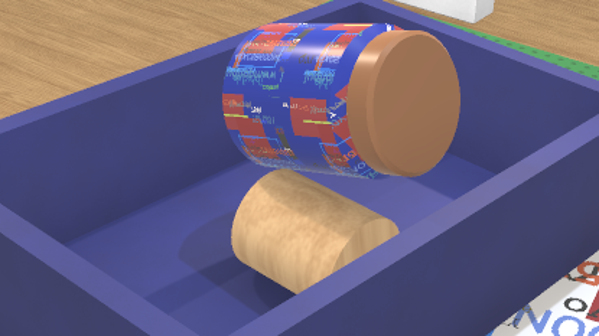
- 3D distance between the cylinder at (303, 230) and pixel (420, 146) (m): 0.064
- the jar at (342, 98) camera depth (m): 0.492
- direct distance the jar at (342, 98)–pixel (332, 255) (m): 0.069
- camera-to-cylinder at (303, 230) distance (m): 0.520
